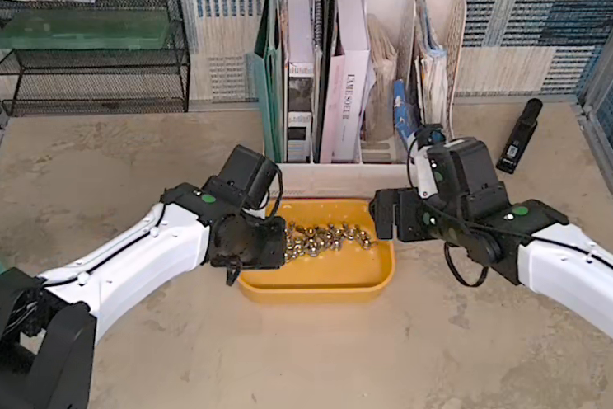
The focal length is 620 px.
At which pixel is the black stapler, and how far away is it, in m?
(524, 128), 1.133 m
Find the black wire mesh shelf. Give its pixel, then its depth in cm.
(83, 39), 95.5 cm
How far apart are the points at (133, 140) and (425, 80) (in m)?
0.551
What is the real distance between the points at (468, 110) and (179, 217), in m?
0.776
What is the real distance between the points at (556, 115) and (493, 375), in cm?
57.5
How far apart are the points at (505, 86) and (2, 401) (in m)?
1.082
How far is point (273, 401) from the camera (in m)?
0.874
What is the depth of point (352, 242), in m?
1.035
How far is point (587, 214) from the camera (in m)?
1.074
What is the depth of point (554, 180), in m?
1.131
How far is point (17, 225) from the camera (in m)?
1.069
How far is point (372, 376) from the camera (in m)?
0.900
